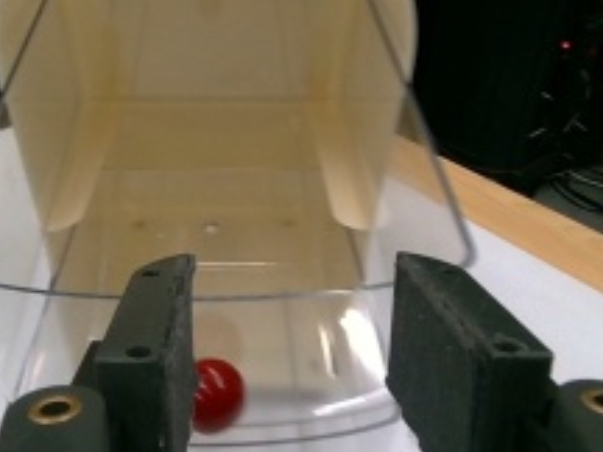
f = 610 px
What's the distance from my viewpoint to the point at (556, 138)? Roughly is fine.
183 cm.
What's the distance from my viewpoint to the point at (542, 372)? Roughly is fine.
7 cm.
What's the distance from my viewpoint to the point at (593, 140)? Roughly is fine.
195 cm.
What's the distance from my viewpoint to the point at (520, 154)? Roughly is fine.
173 cm.
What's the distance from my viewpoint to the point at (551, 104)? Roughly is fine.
182 cm.
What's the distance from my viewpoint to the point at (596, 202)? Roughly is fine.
187 cm.
